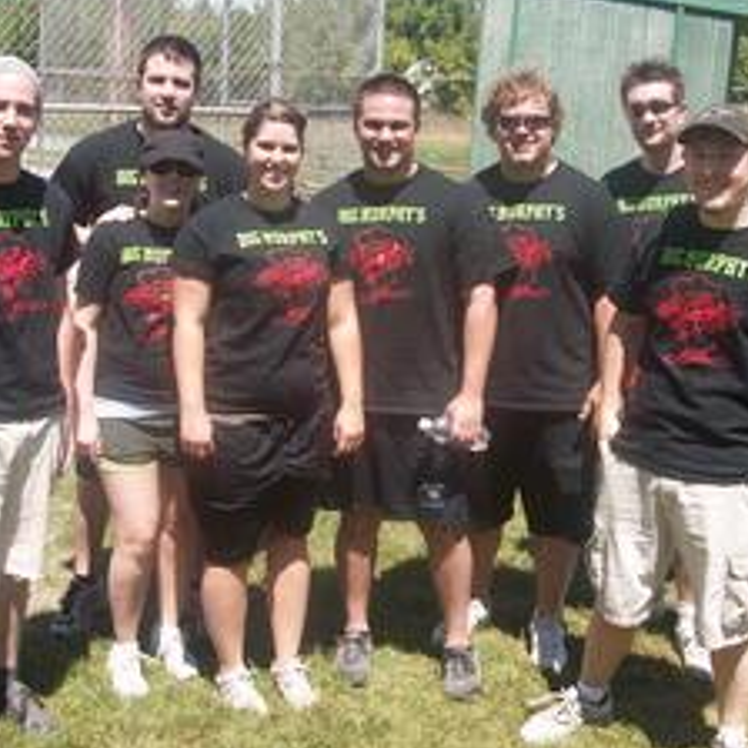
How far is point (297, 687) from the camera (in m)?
3.613
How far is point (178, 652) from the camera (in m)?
3.782
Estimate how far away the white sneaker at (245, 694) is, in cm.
362.1
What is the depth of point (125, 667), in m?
3.688
